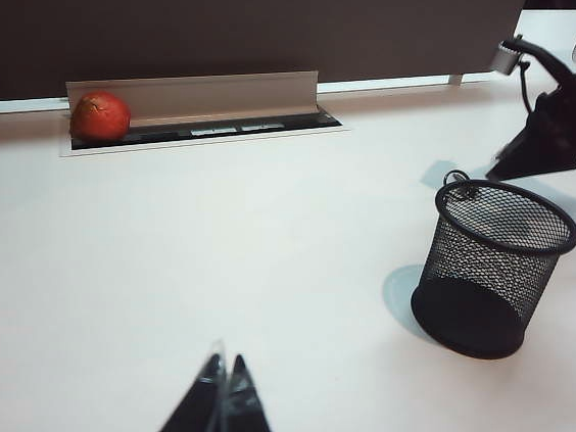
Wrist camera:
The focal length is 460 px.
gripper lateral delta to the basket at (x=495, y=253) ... Right: 14.5 cm.
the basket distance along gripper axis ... 16.5 cm.
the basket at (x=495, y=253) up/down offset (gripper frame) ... Down: 9.3 cm.
